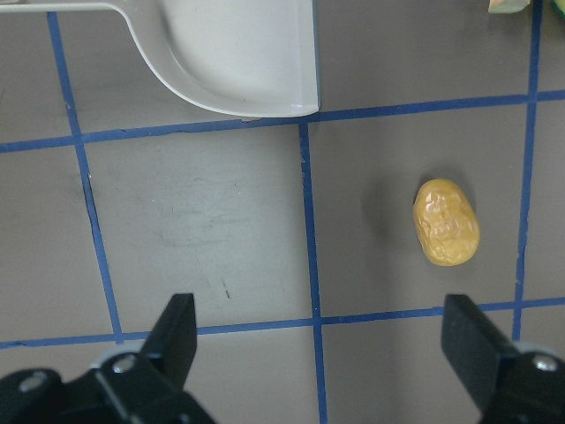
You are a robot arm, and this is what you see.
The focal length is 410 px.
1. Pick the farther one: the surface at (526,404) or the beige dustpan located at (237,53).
The beige dustpan located at (237,53) is deeper.
